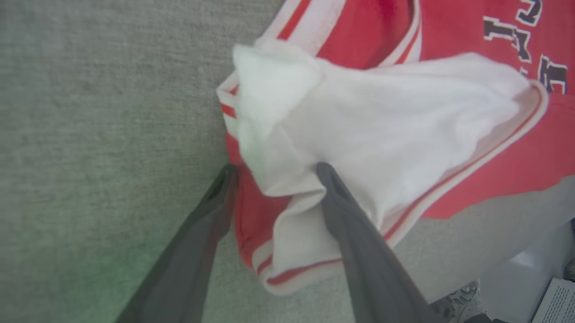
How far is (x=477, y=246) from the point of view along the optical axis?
19.2 cm

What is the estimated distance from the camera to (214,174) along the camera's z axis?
3.58 inches

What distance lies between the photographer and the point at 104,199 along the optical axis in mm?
79

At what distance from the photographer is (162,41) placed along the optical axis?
0.253 feet

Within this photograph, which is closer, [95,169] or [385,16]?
[95,169]

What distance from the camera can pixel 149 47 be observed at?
0.249ft

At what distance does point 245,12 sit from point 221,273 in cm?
11.2

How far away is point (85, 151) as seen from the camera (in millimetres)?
74

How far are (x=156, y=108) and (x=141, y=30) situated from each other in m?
0.027

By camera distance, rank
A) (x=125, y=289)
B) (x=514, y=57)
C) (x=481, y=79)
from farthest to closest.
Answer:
1. (x=514, y=57)
2. (x=481, y=79)
3. (x=125, y=289)

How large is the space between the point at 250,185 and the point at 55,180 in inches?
2.65

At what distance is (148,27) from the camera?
2.95 inches

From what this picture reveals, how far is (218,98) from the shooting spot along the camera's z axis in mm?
86

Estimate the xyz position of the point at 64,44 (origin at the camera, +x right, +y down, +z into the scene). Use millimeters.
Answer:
(-71, -35, 68)

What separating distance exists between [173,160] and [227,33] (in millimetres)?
52

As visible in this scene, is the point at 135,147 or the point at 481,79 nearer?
the point at 135,147

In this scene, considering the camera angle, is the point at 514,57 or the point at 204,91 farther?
the point at 514,57

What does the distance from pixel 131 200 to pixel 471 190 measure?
0.694 feet

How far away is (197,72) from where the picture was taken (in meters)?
0.082

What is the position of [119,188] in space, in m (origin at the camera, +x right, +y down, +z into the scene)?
(-0.061, 0.013, 0.080)

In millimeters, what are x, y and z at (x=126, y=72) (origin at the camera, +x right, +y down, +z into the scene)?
(-54, -27, 75)

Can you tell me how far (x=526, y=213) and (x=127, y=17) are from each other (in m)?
0.344

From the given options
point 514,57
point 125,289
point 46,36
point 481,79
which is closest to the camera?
point 46,36
